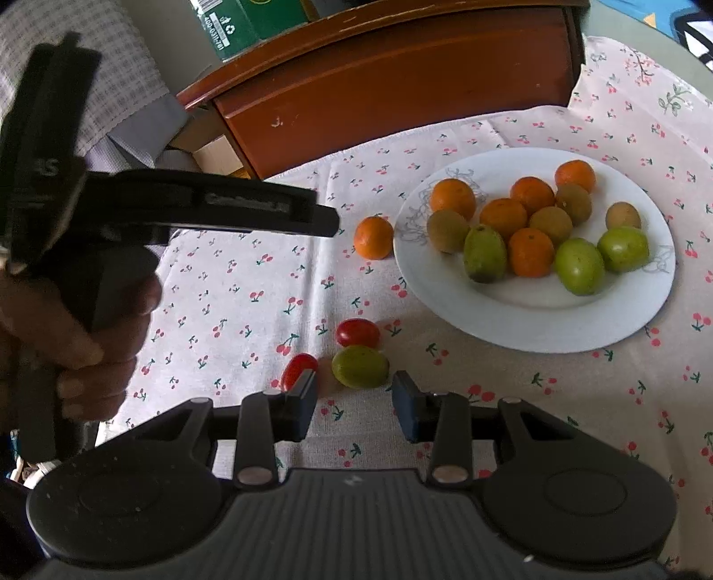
How much distance separates the camera from the green fruit at column 360, row 366? Round it. Write numbers in words. -> seventeen centimetres
How far off is the loose orange at column 373, row 237 from whoever took this picture? Round it. Write numbers in words. -> twenty-three centimetres
Am I right that the white plate at column 534, row 321 is closer to the camera than the point at column 146, row 398, or not? -> yes
Tell me the distance between the camera and the point at column 239, row 285. Round it. Write numbers in words. -> twenty-eight centimetres
Give the depth of the point at column 452, row 353 relative to the camera. Round it. Write numbers in words. -> seventeen centimetres
What is the distance between the camera and the point at column 471, row 360? Round it. Write numbers in words. -> sixteen centimetres
Has the point at column 152, row 552 got more than 1.8 centimetres of space between it and the camera? -> yes
